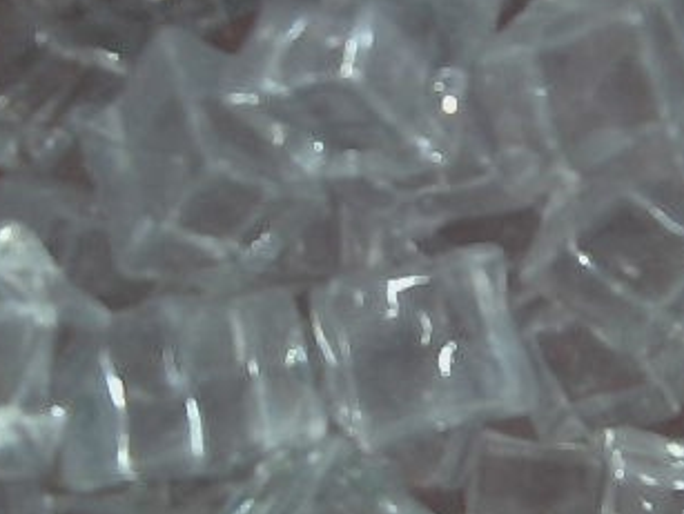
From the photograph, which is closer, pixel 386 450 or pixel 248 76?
pixel 248 76

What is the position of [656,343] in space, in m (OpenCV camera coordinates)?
(0.044, 0.012, 0.142)

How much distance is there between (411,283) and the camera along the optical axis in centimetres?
13.4

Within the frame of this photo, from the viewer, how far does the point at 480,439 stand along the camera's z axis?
145 millimetres

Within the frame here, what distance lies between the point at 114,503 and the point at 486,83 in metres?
0.070

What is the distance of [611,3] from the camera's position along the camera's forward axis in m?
0.115

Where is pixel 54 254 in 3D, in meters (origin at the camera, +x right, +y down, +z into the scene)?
(-0.034, 0.000, 0.124)

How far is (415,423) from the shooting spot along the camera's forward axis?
139 millimetres

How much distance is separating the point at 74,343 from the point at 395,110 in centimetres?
4.7

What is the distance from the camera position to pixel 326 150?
12.2 cm

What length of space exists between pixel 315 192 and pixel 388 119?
0.014m

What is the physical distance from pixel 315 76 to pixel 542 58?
0.026m

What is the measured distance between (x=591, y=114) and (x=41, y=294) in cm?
6.8

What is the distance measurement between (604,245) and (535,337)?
0.052ft

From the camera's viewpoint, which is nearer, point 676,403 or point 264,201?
point 264,201

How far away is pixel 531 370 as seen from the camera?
0.463ft

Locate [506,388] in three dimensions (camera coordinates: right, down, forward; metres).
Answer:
(0.023, 0.018, 0.141)

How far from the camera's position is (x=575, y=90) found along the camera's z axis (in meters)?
0.119

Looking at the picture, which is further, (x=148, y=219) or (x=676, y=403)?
(x=676, y=403)

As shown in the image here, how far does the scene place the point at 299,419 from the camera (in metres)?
0.134

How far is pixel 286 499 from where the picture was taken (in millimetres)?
135
